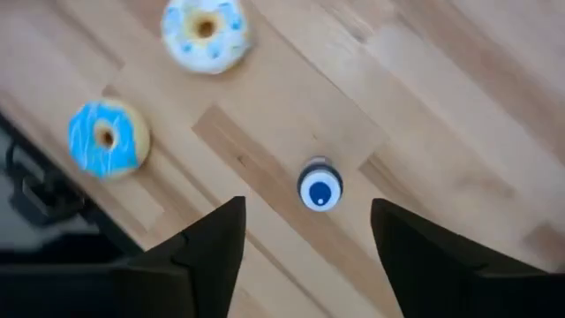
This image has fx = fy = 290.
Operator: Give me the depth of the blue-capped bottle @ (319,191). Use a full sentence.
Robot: From where the picture was taken, the blue-capped bottle @ (319,191) is about 19.4 centimetres away.
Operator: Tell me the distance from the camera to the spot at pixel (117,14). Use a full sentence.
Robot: In camera coordinates, the spot at pixel (117,14) has a depth of 30.1 centimetres.
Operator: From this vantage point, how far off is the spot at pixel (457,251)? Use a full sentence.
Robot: The spot at pixel (457,251) sits 6.5 centimetres from the camera.
